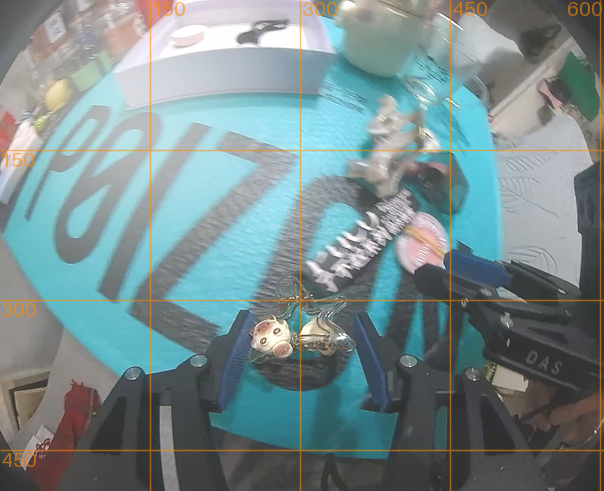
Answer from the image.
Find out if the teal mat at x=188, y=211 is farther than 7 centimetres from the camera Yes.
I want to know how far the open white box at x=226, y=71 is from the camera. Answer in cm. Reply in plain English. The camera sees the open white box at x=226, y=71 at a depth of 16.3 centimetres.
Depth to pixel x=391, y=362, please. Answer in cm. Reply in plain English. From where the picture was taken, pixel x=391, y=362 is about 7.7 centimetres away.
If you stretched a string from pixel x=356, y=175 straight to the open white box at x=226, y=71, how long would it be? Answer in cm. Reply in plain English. The direct distance between pixel x=356, y=175 and the open white box at x=226, y=71 works out to 16.3 centimetres.
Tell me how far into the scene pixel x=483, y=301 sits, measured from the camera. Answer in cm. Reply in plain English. Looking through the camera, pixel x=483, y=301 is about 8.8 centimetres away.
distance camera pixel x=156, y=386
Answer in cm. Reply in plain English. In this image, the depth of pixel x=156, y=386 is roughly 6.3 centimetres.
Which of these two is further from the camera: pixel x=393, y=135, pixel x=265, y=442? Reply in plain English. Between pixel x=393, y=135 and pixel x=265, y=442, the more distant from the lens is pixel x=393, y=135.
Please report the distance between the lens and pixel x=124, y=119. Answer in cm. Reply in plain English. The range from the camera to pixel x=124, y=119 is 16.7 centimetres.
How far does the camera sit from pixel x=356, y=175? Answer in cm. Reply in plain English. Pixel x=356, y=175 lies at roughly 18.6 centimetres from the camera.
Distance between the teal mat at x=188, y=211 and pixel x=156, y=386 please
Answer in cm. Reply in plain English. The distance separating the teal mat at x=188, y=211 and pixel x=156, y=386 is roughly 13.3 centimetres.
